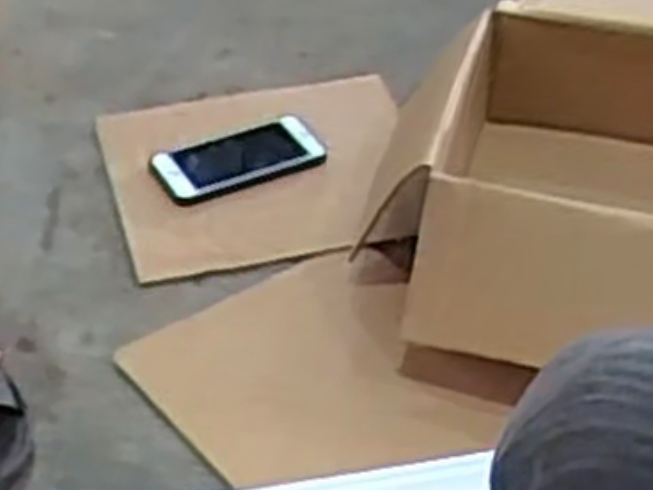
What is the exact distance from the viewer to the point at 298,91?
1.372 m

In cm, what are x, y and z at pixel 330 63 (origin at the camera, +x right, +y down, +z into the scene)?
(0.5, -19.4, 142.1)

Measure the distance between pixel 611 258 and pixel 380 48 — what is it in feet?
1.760

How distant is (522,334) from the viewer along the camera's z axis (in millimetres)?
1003

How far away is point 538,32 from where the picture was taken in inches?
48.98

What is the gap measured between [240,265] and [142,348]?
136 millimetres

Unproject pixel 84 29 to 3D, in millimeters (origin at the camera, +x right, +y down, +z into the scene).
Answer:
(-269, -239, 1483)

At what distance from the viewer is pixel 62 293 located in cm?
113.5

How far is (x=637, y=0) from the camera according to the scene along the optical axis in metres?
1.247

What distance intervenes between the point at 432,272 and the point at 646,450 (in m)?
0.565

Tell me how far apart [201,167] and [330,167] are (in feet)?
0.410

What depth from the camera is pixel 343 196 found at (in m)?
1.249

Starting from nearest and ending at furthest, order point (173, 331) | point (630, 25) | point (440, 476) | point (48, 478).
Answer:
point (440, 476) < point (48, 478) < point (173, 331) < point (630, 25)

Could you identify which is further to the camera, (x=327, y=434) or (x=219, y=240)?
(x=219, y=240)

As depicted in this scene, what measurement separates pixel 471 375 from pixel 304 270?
0.205 m

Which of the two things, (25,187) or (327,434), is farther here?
(25,187)

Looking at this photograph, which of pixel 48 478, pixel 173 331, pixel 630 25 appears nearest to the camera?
pixel 48 478

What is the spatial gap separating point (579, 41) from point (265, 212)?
0.336 meters

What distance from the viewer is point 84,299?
1133 millimetres

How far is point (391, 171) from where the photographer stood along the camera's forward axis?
1251 millimetres

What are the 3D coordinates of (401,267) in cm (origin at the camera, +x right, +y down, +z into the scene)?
(6.6, 2.0, 115.9)

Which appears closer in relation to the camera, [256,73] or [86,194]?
[86,194]

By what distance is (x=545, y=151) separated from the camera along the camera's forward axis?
4.230ft
